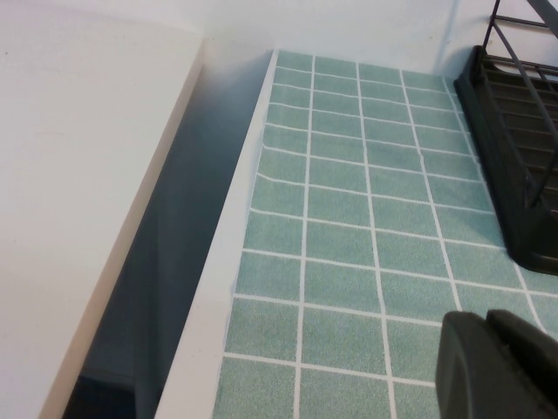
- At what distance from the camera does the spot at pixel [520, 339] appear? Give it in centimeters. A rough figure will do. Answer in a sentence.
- That's 10 cm.
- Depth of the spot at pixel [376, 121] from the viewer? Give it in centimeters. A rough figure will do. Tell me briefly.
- Approximately 53 cm.
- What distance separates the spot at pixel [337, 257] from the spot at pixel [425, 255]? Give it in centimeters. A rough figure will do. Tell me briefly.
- 6 cm
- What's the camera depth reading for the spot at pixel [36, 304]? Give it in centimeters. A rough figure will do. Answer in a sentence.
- The spot at pixel [36, 304] sits about 30 cm away.
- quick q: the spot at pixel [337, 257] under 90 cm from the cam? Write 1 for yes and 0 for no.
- 1
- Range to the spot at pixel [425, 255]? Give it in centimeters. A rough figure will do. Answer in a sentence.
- The camera is 37 cm from the spot at pixel [425, 255].
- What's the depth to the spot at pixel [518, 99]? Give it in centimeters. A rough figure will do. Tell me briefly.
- 54 cm or so.
